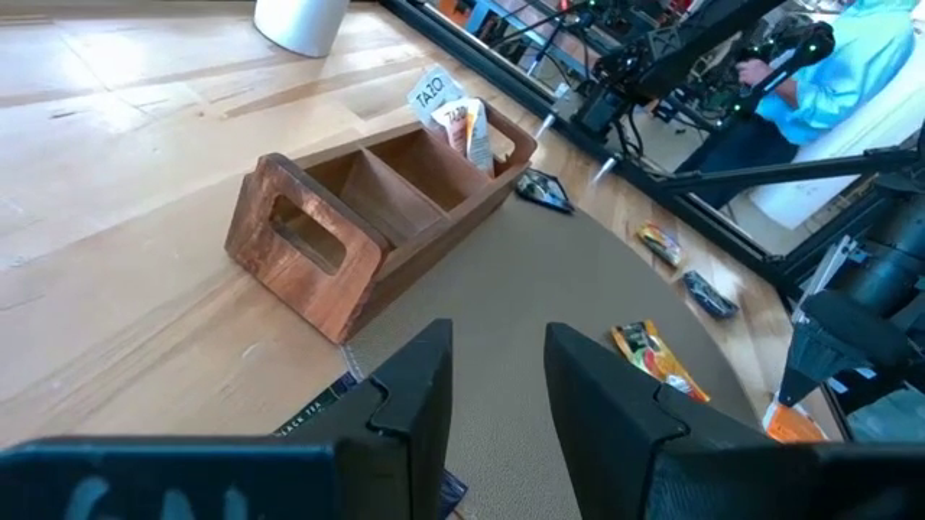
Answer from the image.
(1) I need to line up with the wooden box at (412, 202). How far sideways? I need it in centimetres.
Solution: left by 4.2
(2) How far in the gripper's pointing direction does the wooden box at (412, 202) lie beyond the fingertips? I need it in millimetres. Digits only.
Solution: 173
